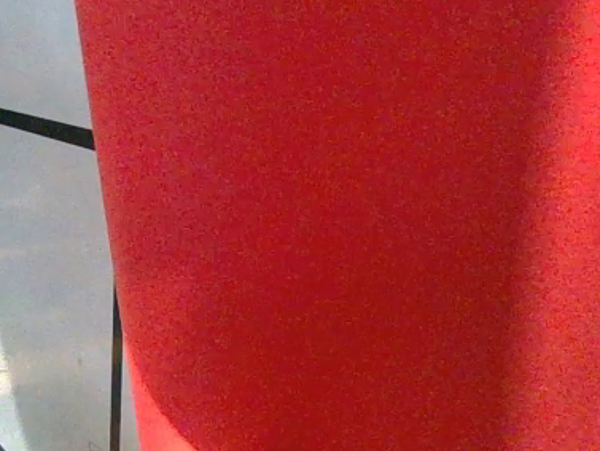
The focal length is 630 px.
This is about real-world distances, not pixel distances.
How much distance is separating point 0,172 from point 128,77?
7.7 centimetres

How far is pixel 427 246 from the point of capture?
0.072 m

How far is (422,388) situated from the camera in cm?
7.5

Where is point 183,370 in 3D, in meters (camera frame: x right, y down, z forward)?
(-0.020, 0.024, 0.103)

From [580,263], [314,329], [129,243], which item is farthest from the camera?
[129,243]

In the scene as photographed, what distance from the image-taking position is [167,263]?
0.103 metres

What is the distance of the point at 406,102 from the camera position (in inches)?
2.74

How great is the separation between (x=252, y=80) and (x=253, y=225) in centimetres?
2.0

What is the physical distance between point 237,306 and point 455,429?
0.118 ft

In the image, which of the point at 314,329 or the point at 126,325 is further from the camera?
the point at 126,325

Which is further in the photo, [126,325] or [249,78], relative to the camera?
[126,325]

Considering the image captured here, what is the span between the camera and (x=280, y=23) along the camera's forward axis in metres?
0.079

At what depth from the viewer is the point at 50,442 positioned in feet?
0.508

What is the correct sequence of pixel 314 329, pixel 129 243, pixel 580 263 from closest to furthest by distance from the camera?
1. pixel 580 263
2. pixel 314 329
3. pixel 129 243

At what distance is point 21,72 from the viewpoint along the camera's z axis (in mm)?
144

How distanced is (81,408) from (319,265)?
0.087 meters

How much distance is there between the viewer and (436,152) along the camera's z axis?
0.226 feet

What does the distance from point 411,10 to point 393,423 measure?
48mm

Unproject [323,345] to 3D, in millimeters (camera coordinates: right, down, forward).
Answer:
(3, 16, 83)

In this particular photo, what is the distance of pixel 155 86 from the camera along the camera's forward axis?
9.7cm

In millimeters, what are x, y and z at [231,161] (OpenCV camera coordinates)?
(-10, -9, 90)

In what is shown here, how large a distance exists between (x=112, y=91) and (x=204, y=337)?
0.140 ft
